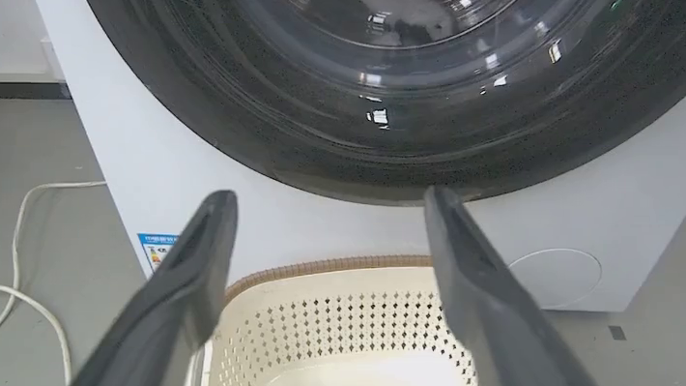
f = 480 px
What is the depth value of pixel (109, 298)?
I'd estimate 26.2 in.

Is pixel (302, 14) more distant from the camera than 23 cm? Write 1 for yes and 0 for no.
1

